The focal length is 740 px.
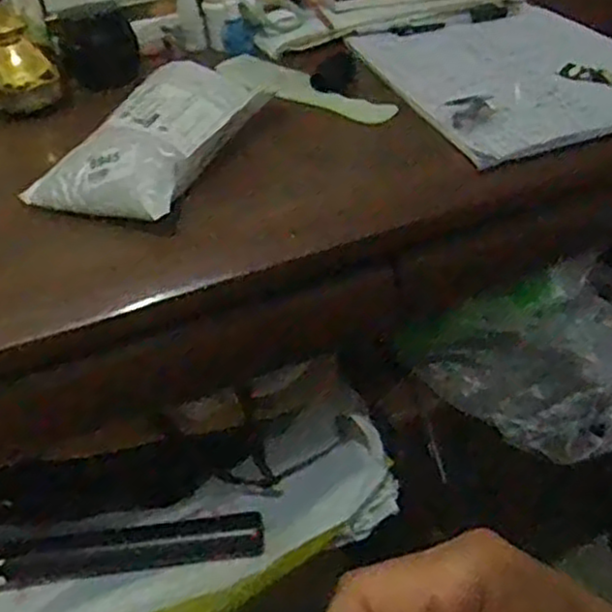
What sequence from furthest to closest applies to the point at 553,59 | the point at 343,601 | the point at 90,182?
the point at 553,59 > the point at 90,182 > the point at 343,601

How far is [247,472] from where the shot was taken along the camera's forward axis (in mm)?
702

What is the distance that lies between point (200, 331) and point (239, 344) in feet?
0.117

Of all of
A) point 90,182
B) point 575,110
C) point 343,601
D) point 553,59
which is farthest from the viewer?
point 553,59

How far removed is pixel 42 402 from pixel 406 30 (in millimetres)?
493

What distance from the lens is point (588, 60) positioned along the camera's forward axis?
2.031ft

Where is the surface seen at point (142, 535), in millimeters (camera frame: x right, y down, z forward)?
(-141, 197, 695)

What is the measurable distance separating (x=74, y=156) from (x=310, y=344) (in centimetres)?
25.8

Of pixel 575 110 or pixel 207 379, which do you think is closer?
pixel 575 110

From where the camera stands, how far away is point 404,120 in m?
0.605

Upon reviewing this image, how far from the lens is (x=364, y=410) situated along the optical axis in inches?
26.97

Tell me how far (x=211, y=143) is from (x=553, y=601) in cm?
39.2

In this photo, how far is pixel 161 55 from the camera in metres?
0.754

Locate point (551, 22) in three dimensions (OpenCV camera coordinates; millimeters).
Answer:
(248, -286, 709)

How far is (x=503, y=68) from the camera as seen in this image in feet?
2.119

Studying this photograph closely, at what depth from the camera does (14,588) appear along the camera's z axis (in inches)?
26.73

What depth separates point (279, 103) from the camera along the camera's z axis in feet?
2.077

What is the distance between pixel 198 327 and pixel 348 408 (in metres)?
0.152

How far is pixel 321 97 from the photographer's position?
632mm

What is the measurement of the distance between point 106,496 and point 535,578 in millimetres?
522

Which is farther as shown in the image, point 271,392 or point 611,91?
point 271,392

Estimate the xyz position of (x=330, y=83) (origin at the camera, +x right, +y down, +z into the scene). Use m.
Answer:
(0.022, -0.200, 0.654)
